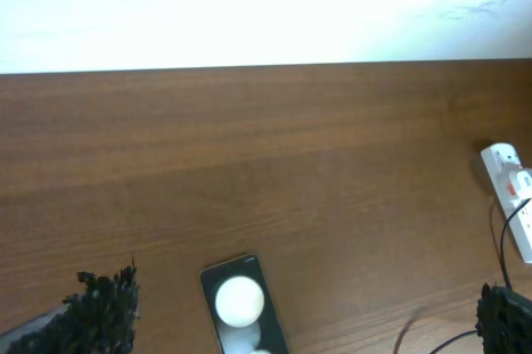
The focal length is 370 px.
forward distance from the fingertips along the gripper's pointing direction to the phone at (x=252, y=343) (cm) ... 22.2
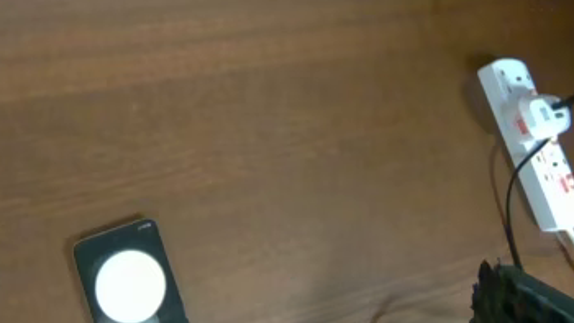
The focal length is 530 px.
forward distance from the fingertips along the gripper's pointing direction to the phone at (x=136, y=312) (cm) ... 23.7
